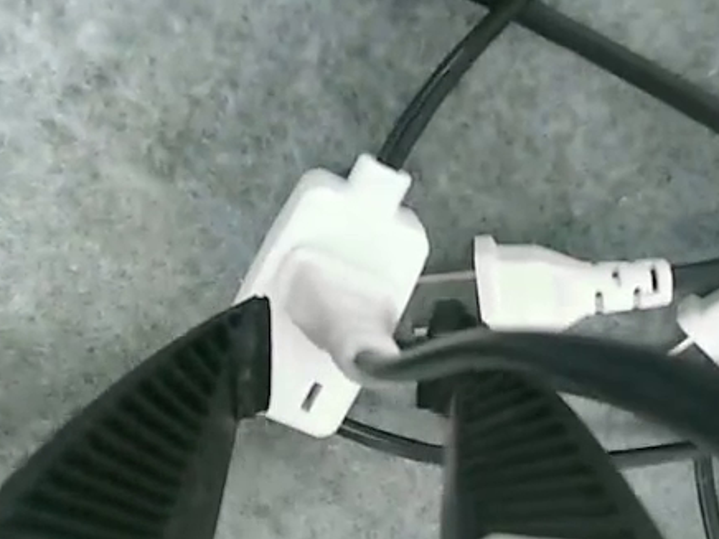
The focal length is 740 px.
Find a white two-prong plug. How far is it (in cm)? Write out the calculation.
Pixel: (558, 281)
Edges: (475, 281), (673, 289)
Apparent span = √((673 − 475)² + (289 − 281)²) = 198 px
True span ≈ 4.1 cm
Distance = focal length × true span / apparent span = 740 × 4.1 / 198 = 15.3 cm
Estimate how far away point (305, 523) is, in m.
0.188
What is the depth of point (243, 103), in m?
0.150
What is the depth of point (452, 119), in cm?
15.1
